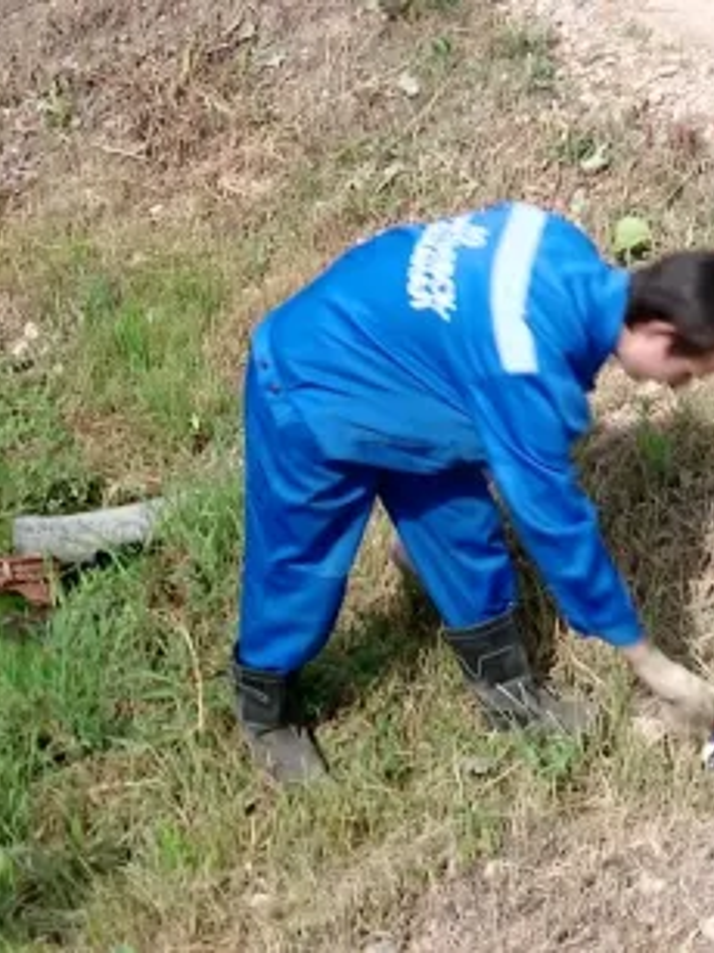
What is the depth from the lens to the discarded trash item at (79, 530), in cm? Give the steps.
Opposite edges: (13, 544), (159, 525)
Physical size parallel to the image plane ≈ 37.3 cm
Size in the image = √((159 − 13)² + (544 − 525)²) = 147 px
Focal length ≈ 1830 px
Distance = focal length × physical size ÷ size in the image = 1830 × 37.3 ÷ 147 = 464.3 cm
